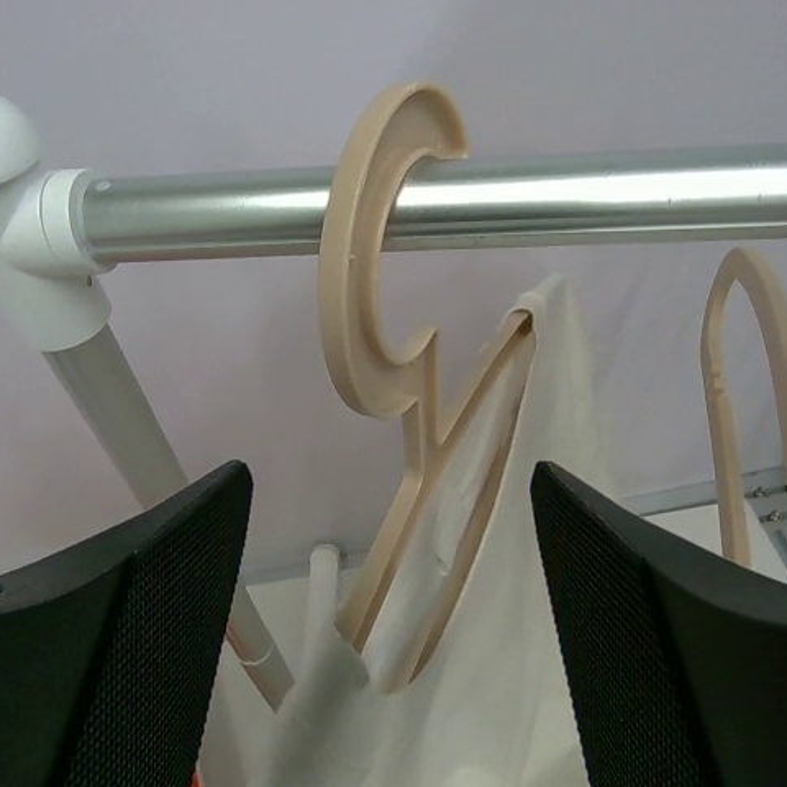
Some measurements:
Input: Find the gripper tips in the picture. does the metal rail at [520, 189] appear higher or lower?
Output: Higher.
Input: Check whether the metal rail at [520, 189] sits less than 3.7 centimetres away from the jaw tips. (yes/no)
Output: No.
